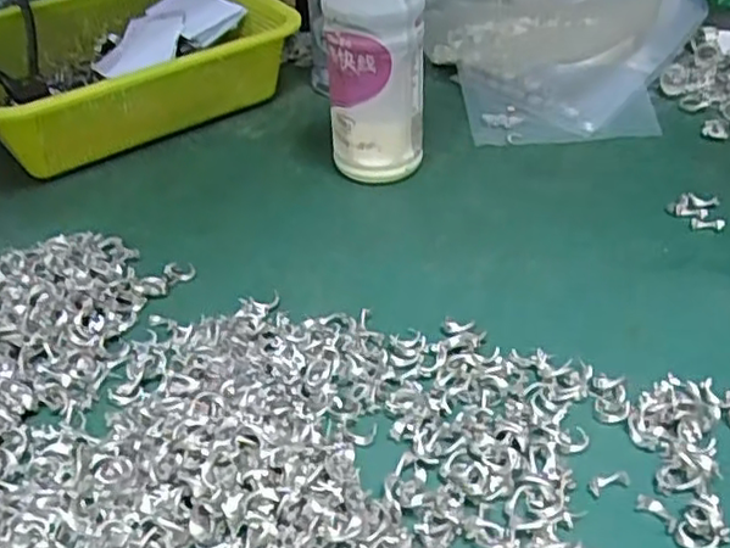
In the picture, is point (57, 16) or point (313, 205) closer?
point (313, 205)

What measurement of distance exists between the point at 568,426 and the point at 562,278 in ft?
0.423

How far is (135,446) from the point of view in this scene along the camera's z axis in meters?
0.381

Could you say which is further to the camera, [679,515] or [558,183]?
[558,183]

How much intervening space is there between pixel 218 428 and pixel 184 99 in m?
0.335

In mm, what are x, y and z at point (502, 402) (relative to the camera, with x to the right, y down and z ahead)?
(71, 67, 405)

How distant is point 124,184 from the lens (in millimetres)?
575

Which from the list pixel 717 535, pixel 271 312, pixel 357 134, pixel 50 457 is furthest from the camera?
pixel 357 134

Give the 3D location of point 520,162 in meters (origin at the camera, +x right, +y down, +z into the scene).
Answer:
(0.121, -0.086, 0.600)

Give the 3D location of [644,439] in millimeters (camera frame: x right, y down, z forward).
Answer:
(138, 81, 385)

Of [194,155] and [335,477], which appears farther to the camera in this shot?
[194,155]

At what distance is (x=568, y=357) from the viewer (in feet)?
1.403

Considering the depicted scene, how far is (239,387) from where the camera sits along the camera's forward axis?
1.323 feet

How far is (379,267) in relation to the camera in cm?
50.4

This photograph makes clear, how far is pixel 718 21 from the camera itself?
29.45 inches

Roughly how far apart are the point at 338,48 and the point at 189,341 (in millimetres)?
215

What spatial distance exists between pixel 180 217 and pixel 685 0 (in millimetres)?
502

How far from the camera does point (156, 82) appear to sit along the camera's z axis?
0.587 metres

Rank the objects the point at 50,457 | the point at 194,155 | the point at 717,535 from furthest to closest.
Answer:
the point at 194,155
the point at 50,457
the point at 717,535

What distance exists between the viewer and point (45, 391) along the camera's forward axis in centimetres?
41.6

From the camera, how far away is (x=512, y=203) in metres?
0.561

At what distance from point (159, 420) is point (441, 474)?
0.143 m

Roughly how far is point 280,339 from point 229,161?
8.08 inches
